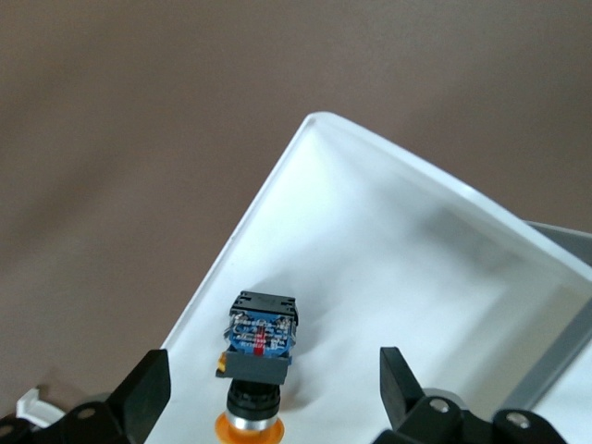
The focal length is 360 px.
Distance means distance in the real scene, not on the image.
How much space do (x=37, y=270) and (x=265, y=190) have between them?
37.9 centimetres

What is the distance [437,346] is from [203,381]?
147mm

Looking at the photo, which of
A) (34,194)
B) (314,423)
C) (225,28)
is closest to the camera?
(314,423)

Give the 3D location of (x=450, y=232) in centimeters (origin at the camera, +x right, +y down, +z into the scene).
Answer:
(8.5, 0.5, 20.0)

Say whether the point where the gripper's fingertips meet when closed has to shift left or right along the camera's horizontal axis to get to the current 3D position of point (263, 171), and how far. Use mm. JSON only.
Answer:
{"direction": "left", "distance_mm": 29}

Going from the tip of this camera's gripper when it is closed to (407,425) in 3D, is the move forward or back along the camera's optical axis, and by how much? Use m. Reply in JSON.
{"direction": "back", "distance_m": 0.069}

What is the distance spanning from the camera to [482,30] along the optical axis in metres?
0.38

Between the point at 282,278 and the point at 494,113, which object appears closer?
the point at 282,278

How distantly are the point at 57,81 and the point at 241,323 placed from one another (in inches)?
15.14

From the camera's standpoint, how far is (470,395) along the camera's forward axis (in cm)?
21.1

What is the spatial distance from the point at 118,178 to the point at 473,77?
41.6 cm

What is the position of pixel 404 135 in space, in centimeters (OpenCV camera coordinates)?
(12.0, -9.9, 40.2)

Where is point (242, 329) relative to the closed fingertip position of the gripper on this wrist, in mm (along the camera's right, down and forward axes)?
(-18, -5, 21)

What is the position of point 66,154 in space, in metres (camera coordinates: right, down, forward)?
(-0.268, -0.080, 0.410)

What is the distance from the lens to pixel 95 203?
41.8cm

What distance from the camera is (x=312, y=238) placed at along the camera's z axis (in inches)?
8.25

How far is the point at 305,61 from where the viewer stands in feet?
1.29

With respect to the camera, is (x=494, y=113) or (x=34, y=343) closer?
(x=494, y=113)

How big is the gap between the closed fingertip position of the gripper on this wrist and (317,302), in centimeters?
5.8

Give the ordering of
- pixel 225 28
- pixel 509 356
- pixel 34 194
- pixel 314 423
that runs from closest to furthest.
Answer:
1. pixel 509 356
2. pixel 314 423
3. pixel 225 28
4. pixel 34 194

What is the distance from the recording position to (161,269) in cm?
42.7

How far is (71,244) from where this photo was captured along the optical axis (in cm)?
42.5

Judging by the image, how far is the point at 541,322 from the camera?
20.0 centimetres

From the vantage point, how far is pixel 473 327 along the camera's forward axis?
0.21 metres

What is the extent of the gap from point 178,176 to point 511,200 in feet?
1.26

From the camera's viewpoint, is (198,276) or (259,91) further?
(198,276)

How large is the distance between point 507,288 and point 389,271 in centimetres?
6.6
